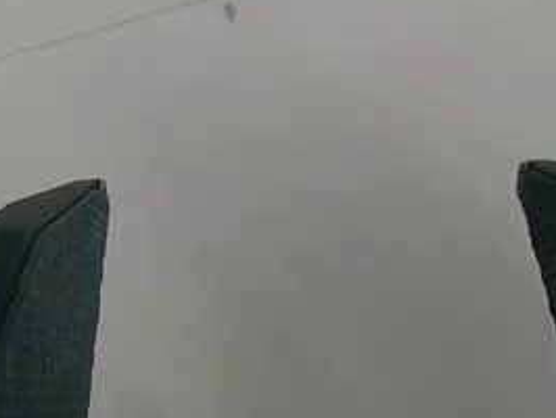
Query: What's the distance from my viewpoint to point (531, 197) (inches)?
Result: 4.1 inches from the camera.
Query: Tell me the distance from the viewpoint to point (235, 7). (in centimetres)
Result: Looks like 28.2 centimetres.
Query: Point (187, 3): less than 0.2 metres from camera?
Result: no
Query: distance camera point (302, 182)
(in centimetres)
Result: Roughly 22.1 centimetres.
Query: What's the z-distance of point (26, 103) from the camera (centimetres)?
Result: Depth: 23.5 centimetres.
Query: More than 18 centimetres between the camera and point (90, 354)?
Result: no
